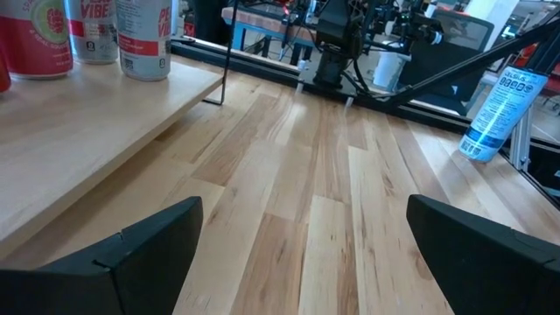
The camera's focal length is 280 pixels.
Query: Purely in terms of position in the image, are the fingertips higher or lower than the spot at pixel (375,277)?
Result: higher
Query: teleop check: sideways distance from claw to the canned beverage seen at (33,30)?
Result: left: 9.2 inches
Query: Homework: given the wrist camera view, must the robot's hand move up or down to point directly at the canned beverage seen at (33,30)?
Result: up
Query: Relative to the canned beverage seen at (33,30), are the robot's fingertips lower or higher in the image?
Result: lower
